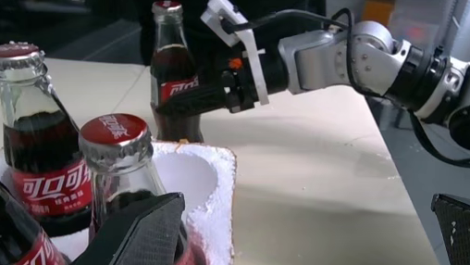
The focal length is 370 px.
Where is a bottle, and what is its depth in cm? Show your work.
Position in the image: (42, 153)
Edges: (14, 43), (65, 233)
Apparent span = √((65 − 14)² + (233 − 43)²) = 197 px
Actual span ≈ 12.1 cm
Depth = focal length × actual span ÷ apparent span = 370 × 12.1 ÷ 197 = 22.7 cm
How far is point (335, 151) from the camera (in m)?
0.49
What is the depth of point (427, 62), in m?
0.35
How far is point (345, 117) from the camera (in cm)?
58.3
